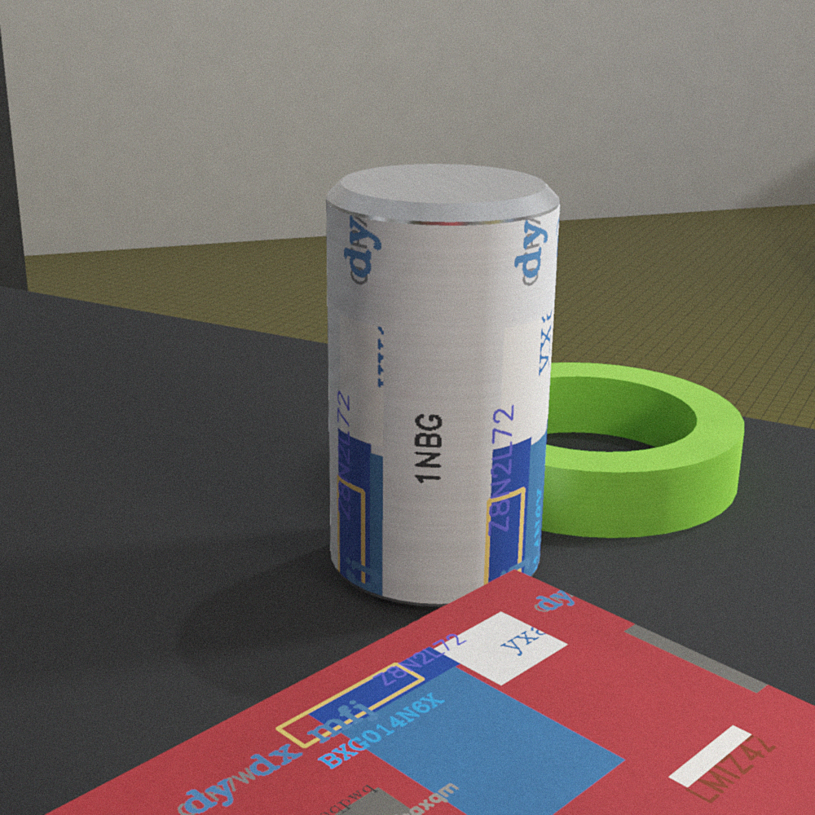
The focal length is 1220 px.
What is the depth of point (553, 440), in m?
0.485
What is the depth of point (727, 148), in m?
3.857
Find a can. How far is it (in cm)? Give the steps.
Pixel: (438, 376)
Edge pixels: (328, 387), (548, 387)
Apparent span = 548 - 328 = 220 px
Actual span: about 6.4 cm
Depth = focal length * actual span / apparent span = 1220 * 6.4 / 220 = 35.5 cm
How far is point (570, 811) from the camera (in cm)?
13.6
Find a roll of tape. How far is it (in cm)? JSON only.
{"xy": [642, 477], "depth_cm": 40.0}
